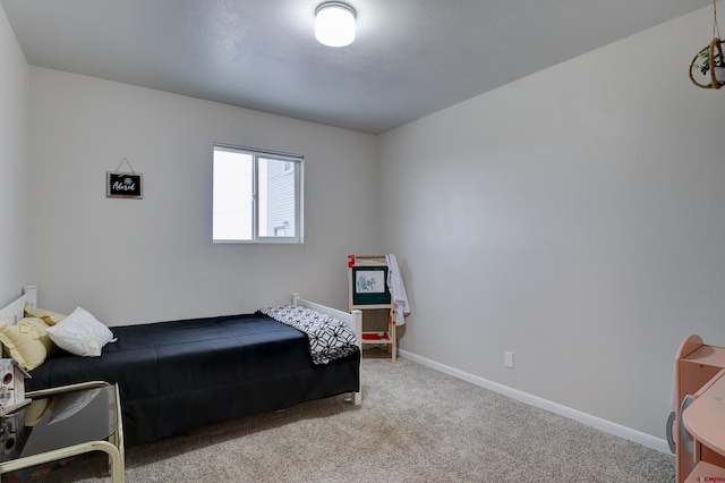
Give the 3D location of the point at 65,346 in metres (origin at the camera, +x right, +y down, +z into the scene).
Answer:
(-1.65, 0.58, 2.17)

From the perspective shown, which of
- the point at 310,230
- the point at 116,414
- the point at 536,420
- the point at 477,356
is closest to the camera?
the point at 116,414

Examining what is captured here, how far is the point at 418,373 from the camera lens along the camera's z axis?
3.62m

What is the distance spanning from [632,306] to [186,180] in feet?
11.3

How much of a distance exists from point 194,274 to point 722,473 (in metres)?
3.41

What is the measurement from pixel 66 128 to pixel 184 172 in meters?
0.85

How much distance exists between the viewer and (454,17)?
2.20 metres

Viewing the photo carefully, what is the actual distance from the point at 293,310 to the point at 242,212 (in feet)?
3.52

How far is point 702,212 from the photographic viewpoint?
6.99ft

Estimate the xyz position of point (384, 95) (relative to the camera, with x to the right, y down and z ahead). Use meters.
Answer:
(0.19, -1.25, 3.36)

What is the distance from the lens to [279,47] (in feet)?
8.25

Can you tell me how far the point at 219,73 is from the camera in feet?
9.52

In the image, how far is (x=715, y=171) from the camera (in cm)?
209

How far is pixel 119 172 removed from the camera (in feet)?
10.1

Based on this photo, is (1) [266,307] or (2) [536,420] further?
(1) [266,307]

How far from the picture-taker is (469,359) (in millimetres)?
3432

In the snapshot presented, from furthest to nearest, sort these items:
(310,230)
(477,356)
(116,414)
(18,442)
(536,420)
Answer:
1. (310,230)
2. (477,356)
3. (536,420)
4. (116,414)
5. (18,442)

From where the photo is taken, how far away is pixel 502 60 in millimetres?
2717

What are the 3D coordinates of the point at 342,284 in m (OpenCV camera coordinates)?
(-0.22, 0.47, 4.30)

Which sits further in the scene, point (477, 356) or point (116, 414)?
point (477, 356)

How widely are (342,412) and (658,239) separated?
2.30 meters

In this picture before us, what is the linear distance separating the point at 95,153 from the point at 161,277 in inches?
42.0

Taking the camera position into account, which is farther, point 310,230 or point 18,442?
point 310,230
